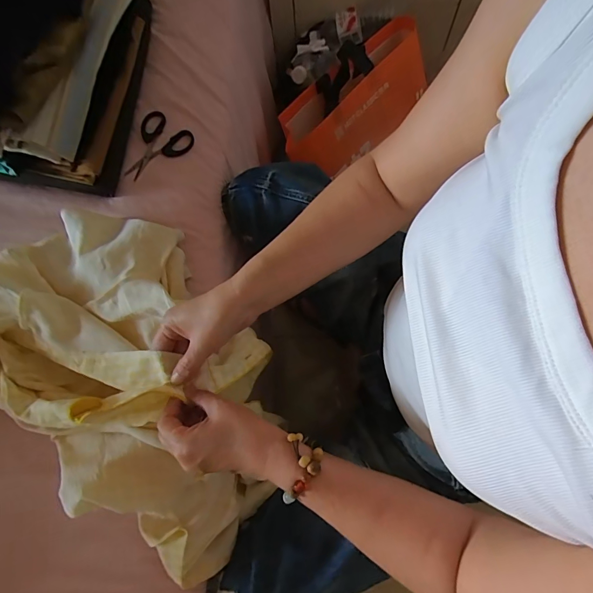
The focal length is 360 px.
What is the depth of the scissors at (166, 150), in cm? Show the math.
Opposite edges: (165, 116), (126, 176)
Actual span across the line of sight ≈ 10.0 cm
Apparent span = √((165 − 126)² + (176 − 116)²) = 72 px
Depth = focal length × actual span ÷ apparent span = 360 × 10.0 ÷ 72 = 50.0 cm
